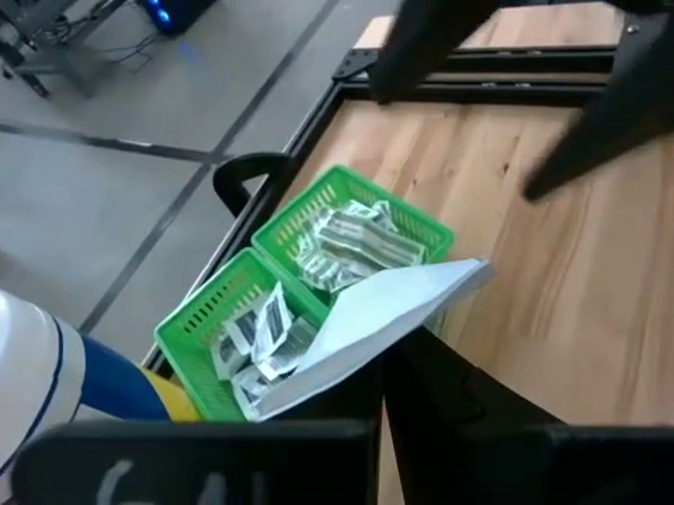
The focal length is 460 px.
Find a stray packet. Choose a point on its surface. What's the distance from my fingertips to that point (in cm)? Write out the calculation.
Where the fingertips would meet: at (388, 336), depth ≈ 11.0 cm
Stray packet: at (282, 362), depth ≈ 35.3 cm
Forward = object depth - fingertip depth = 35.3 - 11.0 = 24.3 cm
Right of the fingertips ≈ -6.0 cm
Down from the fingertips ≈ 6.3 cm
Total distance = sqrt(forward^2 + right^2 + down^2) = sqrt(24.3^2 + (-6.0)^2 + 6.3^2) = 25.8 cm
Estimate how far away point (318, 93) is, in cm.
217.8
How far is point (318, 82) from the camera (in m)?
2.236
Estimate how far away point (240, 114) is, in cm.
229.2
